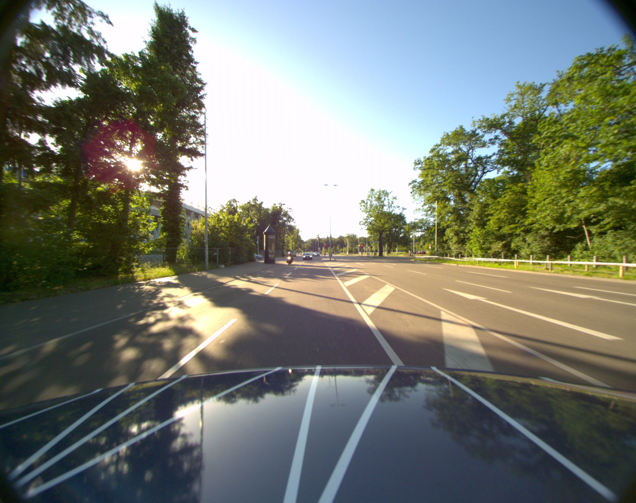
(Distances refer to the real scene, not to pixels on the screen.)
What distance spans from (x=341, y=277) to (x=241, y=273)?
29.0 feet

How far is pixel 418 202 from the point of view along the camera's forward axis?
44.8 metres

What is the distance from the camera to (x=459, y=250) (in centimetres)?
3373

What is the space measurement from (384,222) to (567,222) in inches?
1365

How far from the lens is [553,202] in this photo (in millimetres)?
19054

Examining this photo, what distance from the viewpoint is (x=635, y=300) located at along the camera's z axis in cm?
679

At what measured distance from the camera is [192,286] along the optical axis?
38.0ft

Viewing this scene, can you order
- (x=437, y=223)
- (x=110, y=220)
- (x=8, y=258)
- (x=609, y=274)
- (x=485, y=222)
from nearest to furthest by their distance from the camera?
(x=8, y=258), (x=609, y=274), (x=110, y=220), (x=485, y=222), (x=437, y=223)

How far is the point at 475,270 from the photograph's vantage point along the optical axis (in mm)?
16874

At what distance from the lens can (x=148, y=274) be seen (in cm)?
1537

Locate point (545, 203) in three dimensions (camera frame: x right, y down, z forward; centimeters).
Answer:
(1866, -416, 1846)

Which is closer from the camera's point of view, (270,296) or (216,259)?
(270,296)

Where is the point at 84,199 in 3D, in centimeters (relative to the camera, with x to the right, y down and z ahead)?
(-1141, -264, 1083)

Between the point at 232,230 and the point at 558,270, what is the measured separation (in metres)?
30.3

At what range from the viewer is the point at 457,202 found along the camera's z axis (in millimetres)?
38608

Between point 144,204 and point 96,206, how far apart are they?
7754 millimetres

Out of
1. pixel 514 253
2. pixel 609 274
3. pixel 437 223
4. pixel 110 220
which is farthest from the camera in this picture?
pixel 437 223

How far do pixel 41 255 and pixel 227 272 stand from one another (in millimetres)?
10597

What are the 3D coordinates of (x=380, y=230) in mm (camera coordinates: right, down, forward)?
(15244, -5704, 55745)

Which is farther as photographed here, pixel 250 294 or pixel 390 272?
pixel 390 272

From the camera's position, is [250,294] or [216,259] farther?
[216,259]

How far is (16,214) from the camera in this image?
7.74 metres

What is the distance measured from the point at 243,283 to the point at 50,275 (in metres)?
7.64
